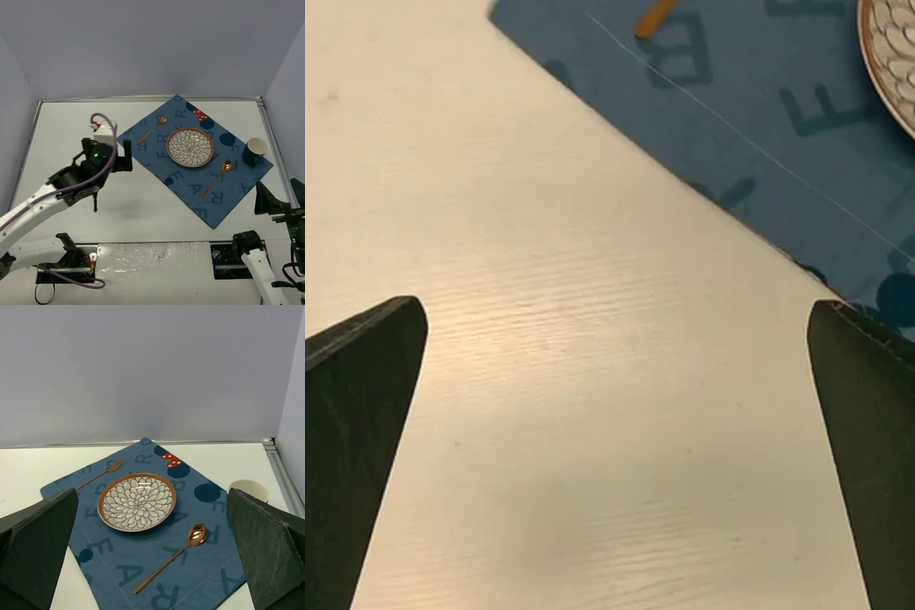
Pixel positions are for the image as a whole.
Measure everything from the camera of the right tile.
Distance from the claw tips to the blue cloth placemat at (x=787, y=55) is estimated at 331 millimeters.
